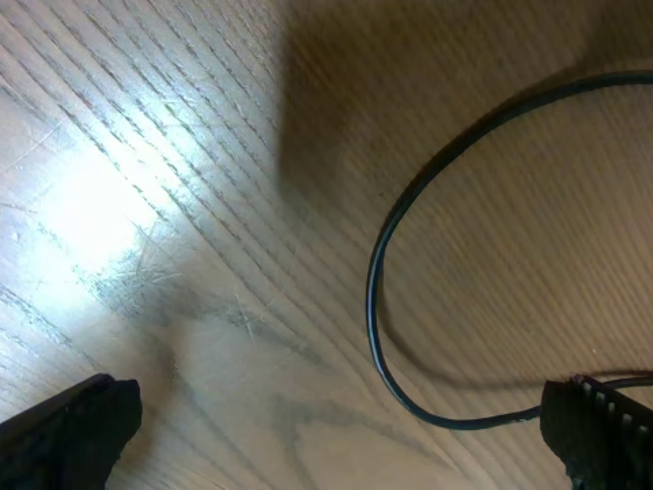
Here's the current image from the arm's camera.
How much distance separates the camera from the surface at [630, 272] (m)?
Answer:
0.189 m
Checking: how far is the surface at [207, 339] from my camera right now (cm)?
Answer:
19.7 cm
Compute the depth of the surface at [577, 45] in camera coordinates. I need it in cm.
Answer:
14.8 cm
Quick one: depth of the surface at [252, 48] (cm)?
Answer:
14.6 cm
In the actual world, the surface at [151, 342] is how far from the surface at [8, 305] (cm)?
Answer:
5.8 cm
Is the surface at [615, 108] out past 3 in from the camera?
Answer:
yes
